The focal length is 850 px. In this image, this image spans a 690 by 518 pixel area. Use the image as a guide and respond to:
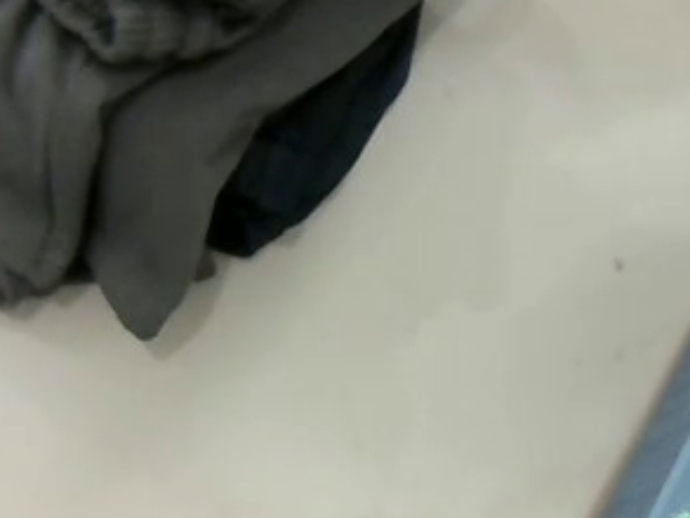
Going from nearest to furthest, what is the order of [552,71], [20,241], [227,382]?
[20,241], [227,382], [552,71]

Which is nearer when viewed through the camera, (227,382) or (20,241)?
(20,241)

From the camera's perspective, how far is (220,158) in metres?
0.40

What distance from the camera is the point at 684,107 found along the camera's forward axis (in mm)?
527

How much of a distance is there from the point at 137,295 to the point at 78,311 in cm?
8.6

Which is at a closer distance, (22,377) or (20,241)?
(20,241)

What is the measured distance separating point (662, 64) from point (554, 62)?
0.250ft

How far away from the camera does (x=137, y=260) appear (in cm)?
41.2

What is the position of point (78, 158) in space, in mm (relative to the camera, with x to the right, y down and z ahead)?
(-127, -48, 395)

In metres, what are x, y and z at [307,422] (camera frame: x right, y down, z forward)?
(-0.021, 0.088, 0.460)

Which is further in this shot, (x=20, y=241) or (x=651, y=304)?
(x=651, y=304)

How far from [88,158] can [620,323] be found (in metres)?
0.30

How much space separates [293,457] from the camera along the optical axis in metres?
0.45

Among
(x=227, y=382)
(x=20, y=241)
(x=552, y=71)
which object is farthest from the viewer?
(x=552, y=71)

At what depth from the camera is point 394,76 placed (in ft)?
1.68

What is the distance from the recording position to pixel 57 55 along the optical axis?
39.7 centimetres

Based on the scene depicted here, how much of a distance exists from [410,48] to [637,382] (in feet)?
0.80

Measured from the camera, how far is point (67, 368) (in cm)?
47.1

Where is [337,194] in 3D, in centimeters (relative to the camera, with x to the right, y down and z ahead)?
(-0.5, -3.8, 50.4)

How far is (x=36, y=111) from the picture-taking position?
1.299 ft

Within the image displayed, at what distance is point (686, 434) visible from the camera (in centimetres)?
34.4

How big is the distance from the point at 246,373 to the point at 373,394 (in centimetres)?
7.1

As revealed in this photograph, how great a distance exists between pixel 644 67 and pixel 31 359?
0.42 meters
